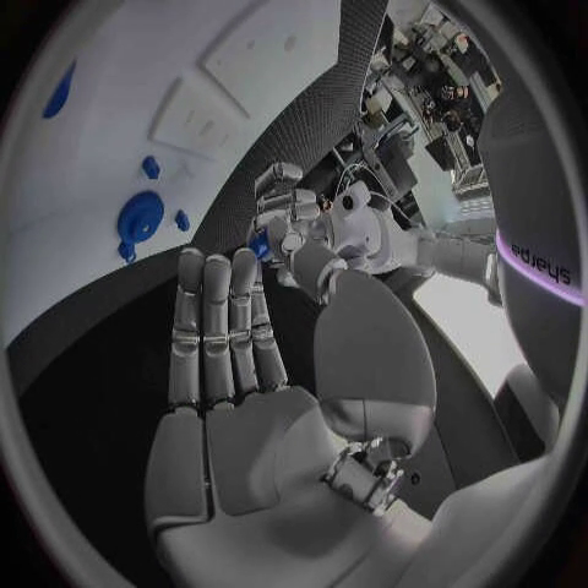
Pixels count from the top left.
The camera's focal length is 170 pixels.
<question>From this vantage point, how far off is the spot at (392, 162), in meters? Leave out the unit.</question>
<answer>0.97</answer>
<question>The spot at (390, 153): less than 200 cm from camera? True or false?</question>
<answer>true</answer>
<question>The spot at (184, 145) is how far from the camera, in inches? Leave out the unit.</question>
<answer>5</answer>
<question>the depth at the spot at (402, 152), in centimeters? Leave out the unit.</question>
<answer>93</answer>
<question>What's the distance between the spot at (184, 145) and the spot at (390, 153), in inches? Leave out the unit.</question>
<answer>56</answer>
